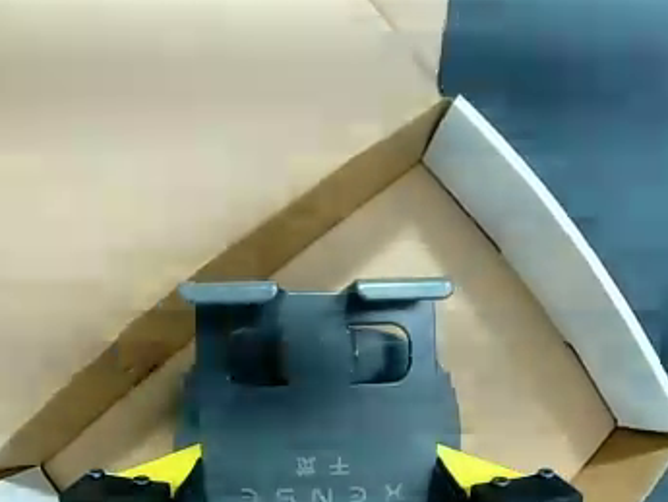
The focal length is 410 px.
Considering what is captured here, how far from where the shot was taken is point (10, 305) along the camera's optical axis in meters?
0.078

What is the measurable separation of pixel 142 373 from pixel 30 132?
0.079 metres

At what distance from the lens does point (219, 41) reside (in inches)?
3.60

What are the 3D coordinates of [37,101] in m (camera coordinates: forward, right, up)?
(0.078, -0.073, 0.040)

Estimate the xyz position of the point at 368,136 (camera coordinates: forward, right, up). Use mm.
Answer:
(105, 9, 30)

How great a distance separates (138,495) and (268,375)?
0.132 feet

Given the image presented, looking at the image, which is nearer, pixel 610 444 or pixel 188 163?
pixel 188 163

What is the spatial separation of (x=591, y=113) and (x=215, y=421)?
0.677ft

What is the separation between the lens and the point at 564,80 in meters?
0.169

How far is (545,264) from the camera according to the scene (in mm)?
121

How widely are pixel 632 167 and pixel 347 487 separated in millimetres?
193

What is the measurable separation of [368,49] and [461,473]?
0.109 metres

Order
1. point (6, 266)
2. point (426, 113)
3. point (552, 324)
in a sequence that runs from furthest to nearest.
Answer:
point (552, 324) > point (426, 113) > point (6, 266)

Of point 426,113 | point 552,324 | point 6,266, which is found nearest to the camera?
point 6,266

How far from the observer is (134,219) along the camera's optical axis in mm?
88

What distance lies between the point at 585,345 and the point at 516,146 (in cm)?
8.4

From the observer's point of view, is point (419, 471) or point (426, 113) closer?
point (419, 471)

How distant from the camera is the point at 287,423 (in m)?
0.085

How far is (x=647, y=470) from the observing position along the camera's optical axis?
3.73 inches

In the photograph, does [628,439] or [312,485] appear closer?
[312,485]

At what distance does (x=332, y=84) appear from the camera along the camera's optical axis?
101 mm

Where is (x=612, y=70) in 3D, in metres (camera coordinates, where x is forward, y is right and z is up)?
(0.178, 0.158, 0.109)

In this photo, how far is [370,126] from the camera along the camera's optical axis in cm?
10.5
